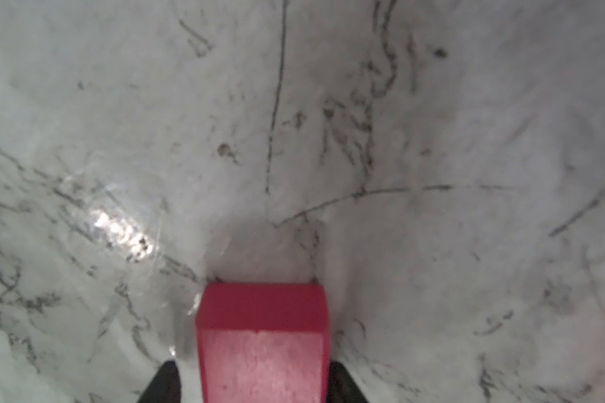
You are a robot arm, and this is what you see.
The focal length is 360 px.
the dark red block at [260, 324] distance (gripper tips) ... 1.0 inches
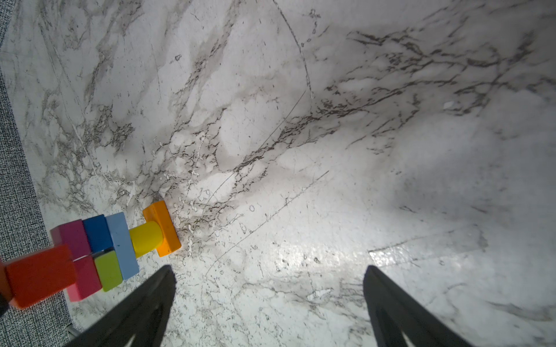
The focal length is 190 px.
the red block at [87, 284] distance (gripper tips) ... 6.8 inches
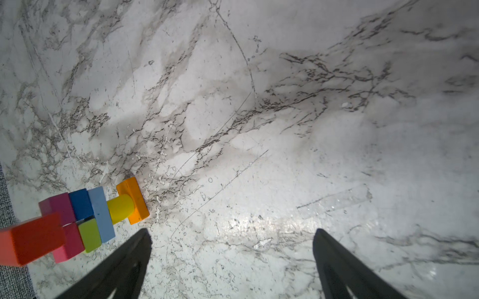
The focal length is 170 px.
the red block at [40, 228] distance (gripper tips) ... 6.9 inches
